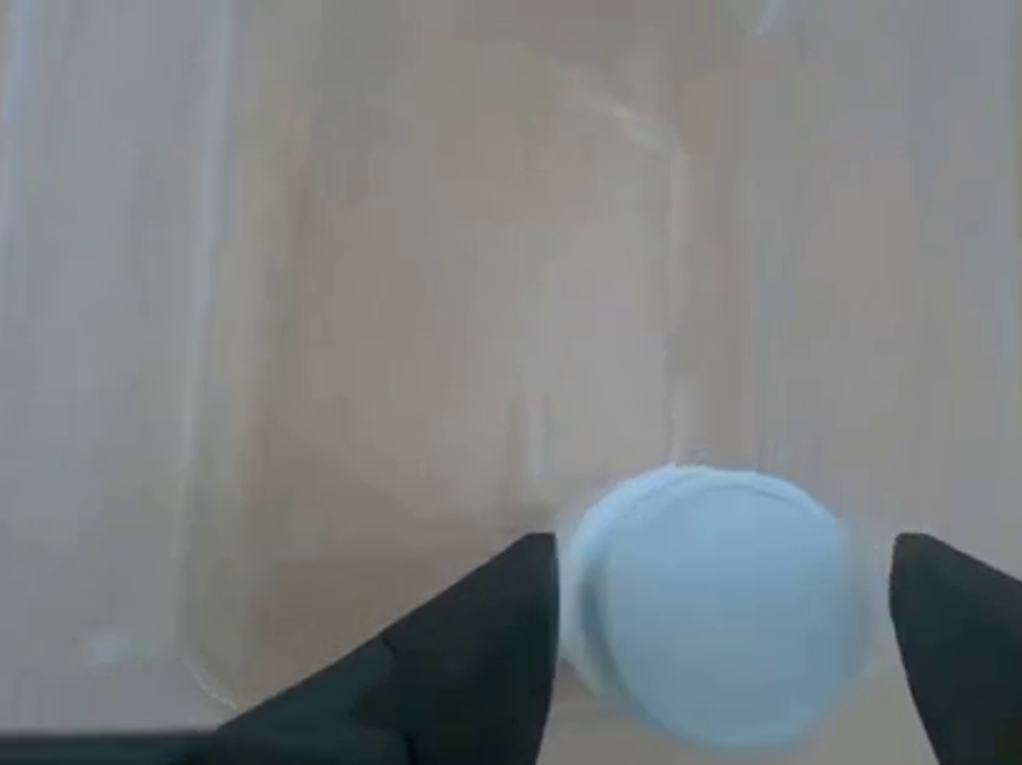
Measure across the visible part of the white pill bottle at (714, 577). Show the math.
Real size ≈ 3.5 cm
Edge pixels: (714, 469), (714, 748)
Size in the image = 748 - 469 = 279 px
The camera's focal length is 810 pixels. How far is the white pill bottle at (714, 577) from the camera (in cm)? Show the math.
Depth = focal length × real size / size in the image = 810 × 3.5 / 279 = 10.2 cm
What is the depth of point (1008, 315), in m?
0.192
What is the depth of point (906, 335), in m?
0.186
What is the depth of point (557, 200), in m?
0.175
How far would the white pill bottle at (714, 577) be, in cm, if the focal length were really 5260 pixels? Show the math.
Depth = focal length × real size / size in the image = 5260 × 3.5 / 279 = 66.0 cm
